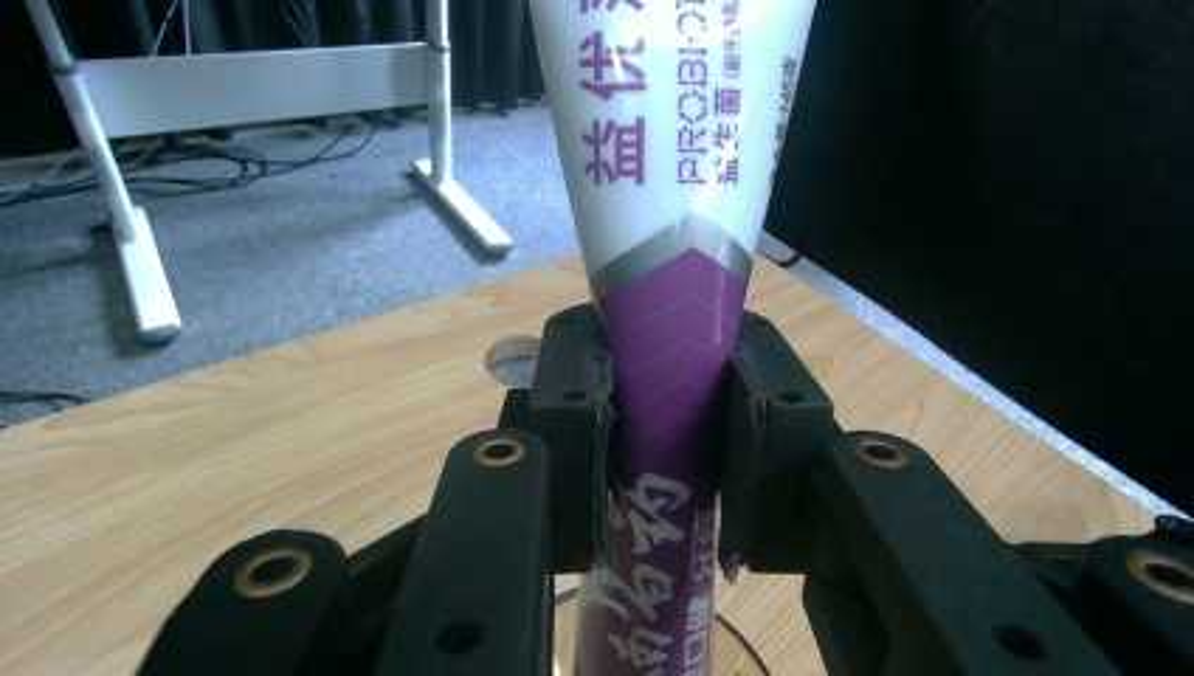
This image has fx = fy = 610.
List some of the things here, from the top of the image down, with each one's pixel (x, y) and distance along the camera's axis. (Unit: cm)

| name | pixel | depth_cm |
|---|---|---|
| white metal desk frame | [105, 99] | 118.1 |
| black cable | [60, 401] | 101.8 |

